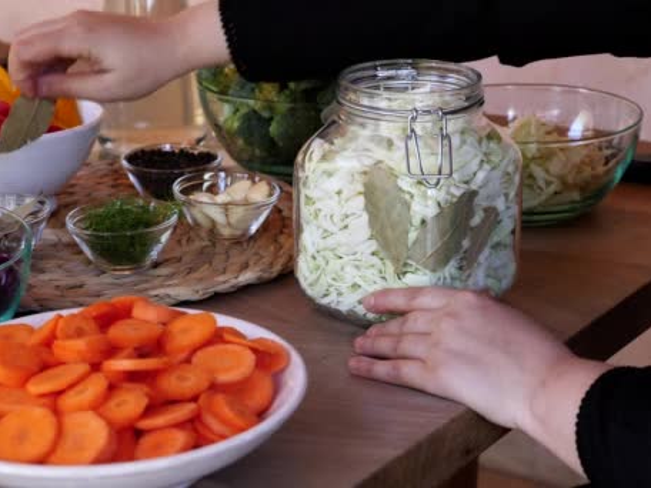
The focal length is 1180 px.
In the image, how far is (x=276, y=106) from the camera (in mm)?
1405

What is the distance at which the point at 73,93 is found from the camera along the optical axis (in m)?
1.24

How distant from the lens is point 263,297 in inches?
45.3

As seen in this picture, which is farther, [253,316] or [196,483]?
[253,316]

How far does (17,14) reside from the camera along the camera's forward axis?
121 inches

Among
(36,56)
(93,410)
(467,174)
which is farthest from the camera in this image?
(36,56)

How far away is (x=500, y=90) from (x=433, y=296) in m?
0.56

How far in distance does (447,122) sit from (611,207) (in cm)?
47

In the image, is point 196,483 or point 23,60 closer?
point 196,483

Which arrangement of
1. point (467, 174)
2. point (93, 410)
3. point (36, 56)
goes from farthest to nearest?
point (36, 56) > point (467, 174) > point (93, 410)

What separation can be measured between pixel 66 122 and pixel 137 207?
208 mm

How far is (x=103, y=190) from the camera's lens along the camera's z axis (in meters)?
1.43

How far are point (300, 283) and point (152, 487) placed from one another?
1.19 ft

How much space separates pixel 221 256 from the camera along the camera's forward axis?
122cm

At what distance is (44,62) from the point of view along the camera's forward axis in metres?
1.22

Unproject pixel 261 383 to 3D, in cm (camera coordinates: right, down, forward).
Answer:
(-5, 10, 85)

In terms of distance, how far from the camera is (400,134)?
39.9 inches

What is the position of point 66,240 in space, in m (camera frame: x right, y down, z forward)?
(-0.28, 0.00, 1.26)

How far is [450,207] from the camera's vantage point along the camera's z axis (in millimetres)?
998

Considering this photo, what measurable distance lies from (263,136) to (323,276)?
40cm

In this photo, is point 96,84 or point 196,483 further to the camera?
point 96,84

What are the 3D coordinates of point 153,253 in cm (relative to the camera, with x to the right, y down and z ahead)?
(-17, 1, 118)

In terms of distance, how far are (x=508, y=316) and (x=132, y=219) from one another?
1.39 feet
